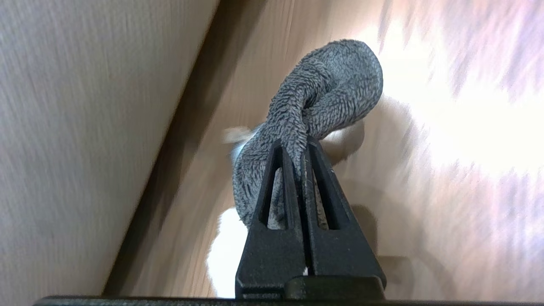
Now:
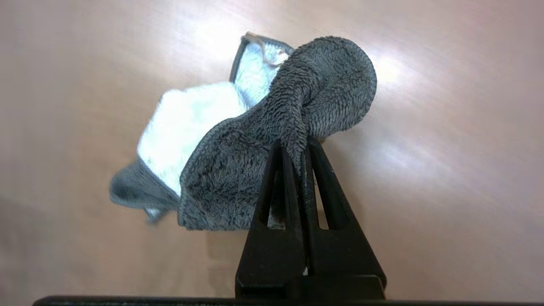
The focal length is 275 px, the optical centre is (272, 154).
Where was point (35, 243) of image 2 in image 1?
out of view
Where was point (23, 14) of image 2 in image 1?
[418, 144]
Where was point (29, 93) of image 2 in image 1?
[415, 251]
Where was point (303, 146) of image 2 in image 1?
on the gripper
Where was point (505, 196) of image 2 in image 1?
out of view
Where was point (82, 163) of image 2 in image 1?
out of view
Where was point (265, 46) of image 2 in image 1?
out of view
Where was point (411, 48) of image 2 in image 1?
out of view
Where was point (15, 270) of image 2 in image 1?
out of view
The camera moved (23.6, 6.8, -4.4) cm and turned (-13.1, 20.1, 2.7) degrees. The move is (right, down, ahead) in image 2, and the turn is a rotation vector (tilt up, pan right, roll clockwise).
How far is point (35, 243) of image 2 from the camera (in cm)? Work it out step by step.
In image 1: out of view, so can't triangulate
Estimated depth ~ 25.4 cm
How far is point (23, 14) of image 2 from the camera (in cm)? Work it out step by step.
In image 1: (418, 144)
Lens distortion: small
With the camera's turn undone = (418, 144) rotated by (13.1, -20.1, -2.7) degrees = (311, 79)
Disparity in x = 311 - 23 = 288 px
Pixels from centre = 311 - 272 = 39 px
Depth = (focal length * move right - pixels from centre * move ahead) / disparity = (275 * 23.6 - 39 * (-4.4)) / 288 = (6490 - (-171.6)) / 288 = 6661.6 / 288 = 23.1 cm
